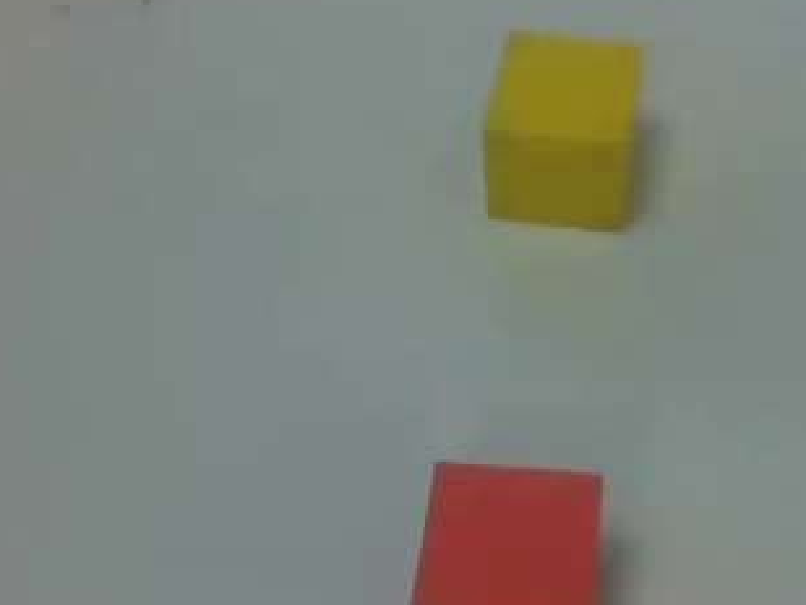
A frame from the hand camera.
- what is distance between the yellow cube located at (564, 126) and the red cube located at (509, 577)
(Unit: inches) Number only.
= 5.6
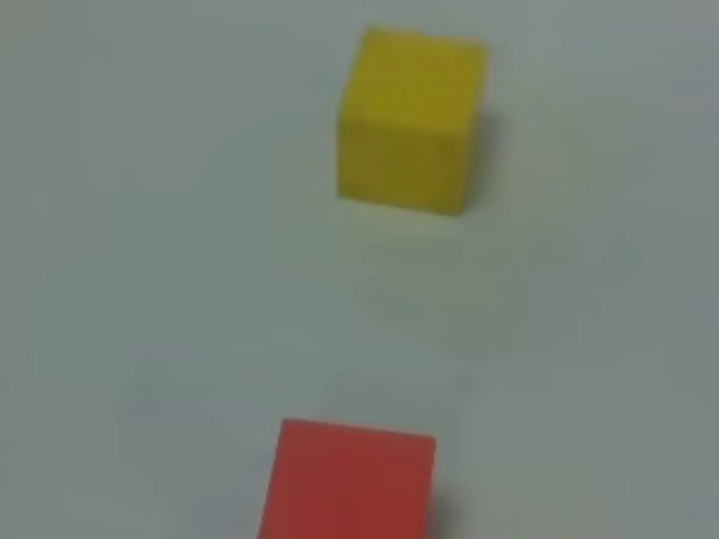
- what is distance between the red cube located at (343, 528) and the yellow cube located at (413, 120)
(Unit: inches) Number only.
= 5.6
